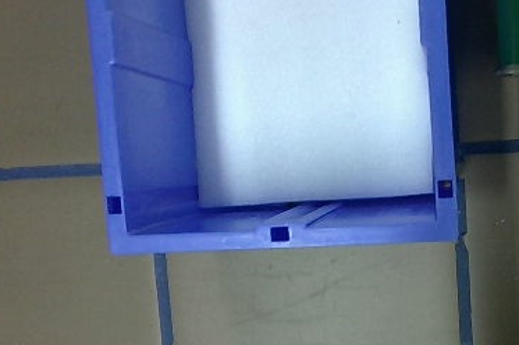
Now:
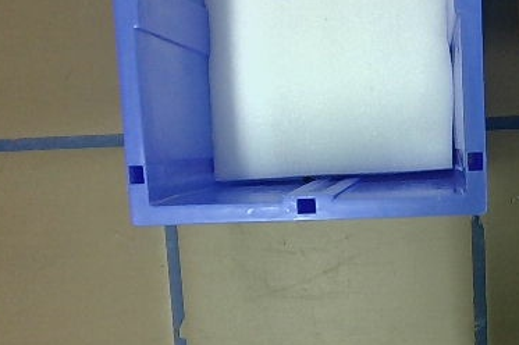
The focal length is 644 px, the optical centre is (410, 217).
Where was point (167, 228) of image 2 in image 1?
[156, 254]
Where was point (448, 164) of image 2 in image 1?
[429, 189]
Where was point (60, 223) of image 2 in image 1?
[53, 250]
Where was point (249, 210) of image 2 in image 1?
[224, 238]
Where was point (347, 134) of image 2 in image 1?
[328, 160]
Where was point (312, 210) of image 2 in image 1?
[285, 238]
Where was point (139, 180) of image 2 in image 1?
[117, 210]
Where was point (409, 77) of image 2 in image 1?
[388, 104]
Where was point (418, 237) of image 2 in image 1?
[402, 260]
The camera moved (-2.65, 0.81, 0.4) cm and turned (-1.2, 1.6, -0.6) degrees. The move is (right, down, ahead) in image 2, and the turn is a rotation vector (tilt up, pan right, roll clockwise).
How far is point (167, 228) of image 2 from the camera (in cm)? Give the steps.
Same point in image 1: (156, 254)
Lens distortion: small
Without the rotation = (156, 254) rotated by (1.2, -1.6, 0.6) degrees = (135, 238)
Shift in x = 135 − 167 = -32 px
Pixels from centre = 135 − 410 = -275 px
Depth = (focal length × move right − pixels from centre × move ahead) / shift = (644 × (-2.65) − (-275) × 0.4) / (-32) = (-1706.6 − (-110)) / (-32) = -1596.6 / (-32) = 49.9 cm
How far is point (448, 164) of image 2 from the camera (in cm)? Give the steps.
Same point in image 1: (429, 189)
Lens distortion: small
Without the rotation = (429, 189) rotated by (1.2, -1.6, 0.6) degrees = (411, 176)
Shift in x = 411 − 448 = -37 px
Pixels from centre = 411 − 410 = 1 px
Depth = (focal length × move right − pixels from centre × move ahead) / shift = (644 × (-2.65) − 1 × 0.4) / (-37) = (-1706.6 − 0.4) / (-37) = -1707 / (-37) = 46.1 cm
